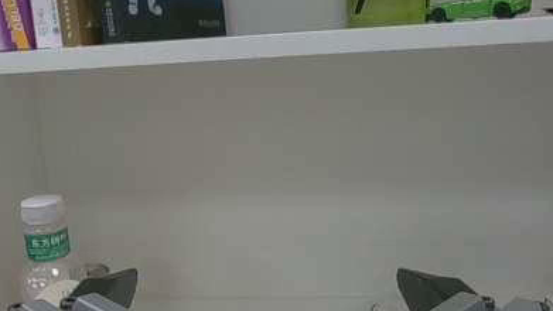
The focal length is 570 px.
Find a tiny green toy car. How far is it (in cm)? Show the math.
Pixel: (499, 3)
Opposite edges: (434, 7), (531, 1)
Size in pixels = √((531 - 434)² + (7 - 1)²) = 97 px
Actual size ≈ 7.6 cm
Depth = focal length · actual size / size in pixels = 570 · 7.6 / 97 = 44.7 cm
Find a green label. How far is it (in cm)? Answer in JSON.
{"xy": [44, 246], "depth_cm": 53.6}
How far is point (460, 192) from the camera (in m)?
0.701
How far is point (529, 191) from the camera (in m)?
0.691
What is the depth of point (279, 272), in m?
0.751
